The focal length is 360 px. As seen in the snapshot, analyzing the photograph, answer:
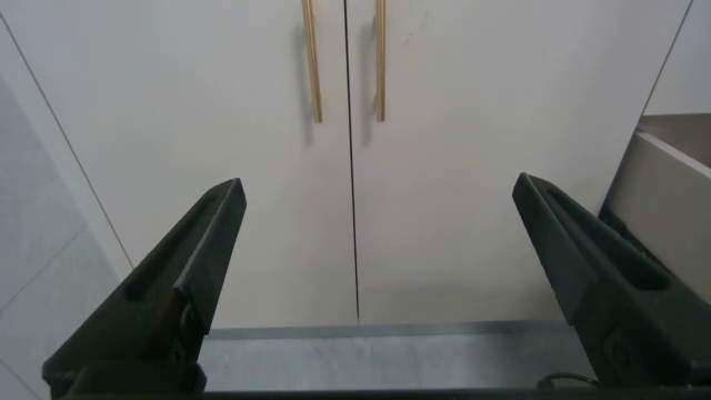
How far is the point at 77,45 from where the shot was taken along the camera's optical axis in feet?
1.386

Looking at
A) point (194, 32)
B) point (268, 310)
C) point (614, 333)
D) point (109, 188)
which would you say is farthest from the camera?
point (268, 310)

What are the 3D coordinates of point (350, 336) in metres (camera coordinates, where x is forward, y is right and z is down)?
(0.857, -0.009, 0.305)

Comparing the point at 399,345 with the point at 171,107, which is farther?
the point at 399,345

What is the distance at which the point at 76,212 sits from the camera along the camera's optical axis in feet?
1.814

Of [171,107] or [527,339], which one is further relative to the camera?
[527,339]

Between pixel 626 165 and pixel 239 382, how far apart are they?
845mm

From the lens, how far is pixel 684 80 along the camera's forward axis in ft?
1.588

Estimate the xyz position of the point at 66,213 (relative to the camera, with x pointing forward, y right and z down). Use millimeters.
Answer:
(535, -432, 10)

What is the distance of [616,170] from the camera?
0.560 metres

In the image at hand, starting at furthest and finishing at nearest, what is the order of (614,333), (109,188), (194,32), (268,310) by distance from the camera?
(268,310) > (109,188) > (194,32) > (614,333)

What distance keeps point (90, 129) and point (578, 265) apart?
22.97 inches

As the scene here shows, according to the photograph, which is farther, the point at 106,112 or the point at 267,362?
the point at 267,362

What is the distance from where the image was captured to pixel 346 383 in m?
0.788

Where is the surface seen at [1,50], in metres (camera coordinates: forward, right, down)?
(0.422, -0.416, -0.185)

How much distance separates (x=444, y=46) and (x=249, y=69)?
0.245m

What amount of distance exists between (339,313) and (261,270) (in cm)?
19.4

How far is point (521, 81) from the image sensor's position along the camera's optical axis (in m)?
0.474

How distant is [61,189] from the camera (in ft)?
1.731

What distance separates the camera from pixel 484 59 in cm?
45.6

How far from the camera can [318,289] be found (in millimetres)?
699

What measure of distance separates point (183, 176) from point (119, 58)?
172mm
